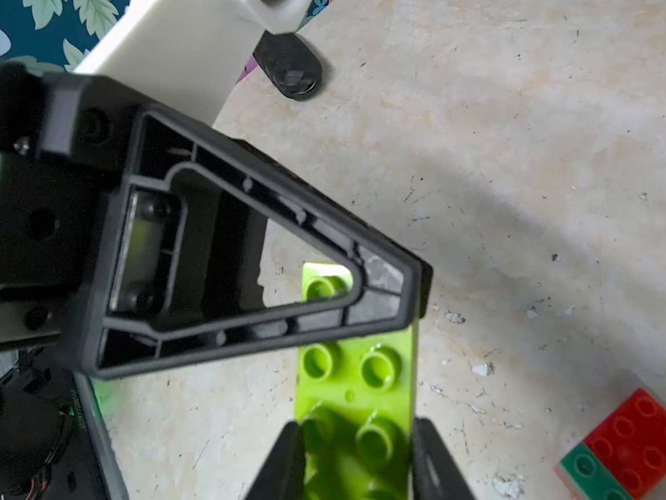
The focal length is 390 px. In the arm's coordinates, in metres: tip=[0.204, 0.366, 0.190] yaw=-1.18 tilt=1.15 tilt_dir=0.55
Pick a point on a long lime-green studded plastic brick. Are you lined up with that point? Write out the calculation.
Long lime-green studded plastic brick: at (357, 376)
Spot straight below the gripper: (347, 440)
Error right in the image ≈ 0.007 m
Error up in the image ≈ 0.011 m
Image right, in the arm's axes = (cos(yaw), sin(yaw)) = (cos(-1.18), sin(-1.18)) = (0.381, -0.925)
Image up, in the arm's axes = (-sin(yaw), cos(yaw)) = (0.925, 0.381)
Move = error right × image right + error up × image up = 0.007 × (0.381, -0.925) + 0.011 × (0.925, 0.381) = (0.013, -0.002) m
Target = tip + move = (0.204, 0.366) + (0.013, -0.002) = (0.217, 0.364) m
Distance to move = √(0.013² + (-0.002)²) = 0.013 m
Lined up (within 0.02 m)? 0.013 < 0.02, so yes
